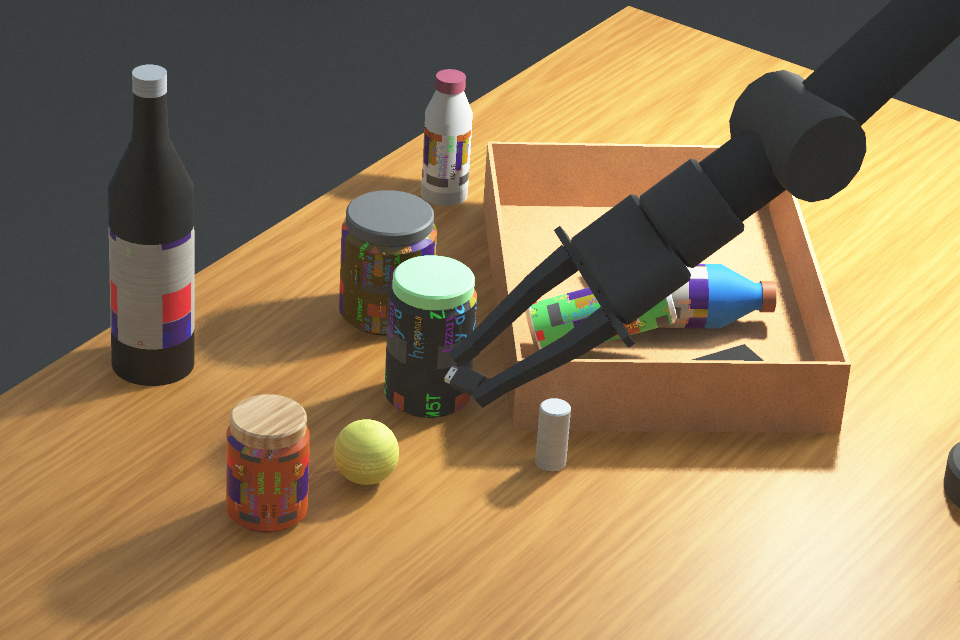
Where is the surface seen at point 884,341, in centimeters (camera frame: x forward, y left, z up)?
(259.1, -38.8, -2.1)

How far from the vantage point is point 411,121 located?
4312 mm

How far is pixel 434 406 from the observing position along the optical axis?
2.427 m

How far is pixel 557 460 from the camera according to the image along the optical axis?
7.790 feet

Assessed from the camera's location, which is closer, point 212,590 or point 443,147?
point 212,590

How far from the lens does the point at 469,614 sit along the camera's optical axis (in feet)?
7.242

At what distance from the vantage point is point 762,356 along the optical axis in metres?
2.552

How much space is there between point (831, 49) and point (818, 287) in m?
2.135

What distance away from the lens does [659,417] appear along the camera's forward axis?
2434 millimetres

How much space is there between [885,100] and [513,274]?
2.387 ft

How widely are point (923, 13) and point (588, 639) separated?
578 millimetres

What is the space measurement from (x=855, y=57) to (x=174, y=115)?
2438mm

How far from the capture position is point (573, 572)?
2.262m

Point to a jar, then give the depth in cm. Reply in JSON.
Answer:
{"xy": [267, 463], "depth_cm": 223.9}

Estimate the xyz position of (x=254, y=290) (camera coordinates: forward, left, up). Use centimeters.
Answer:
(260.6, 21.8, 2.8)

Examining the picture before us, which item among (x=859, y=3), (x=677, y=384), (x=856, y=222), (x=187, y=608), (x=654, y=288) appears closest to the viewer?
(x=654, y=288)

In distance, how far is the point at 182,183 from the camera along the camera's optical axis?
93.43 inches

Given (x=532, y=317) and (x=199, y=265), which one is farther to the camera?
(x=199, y=265)
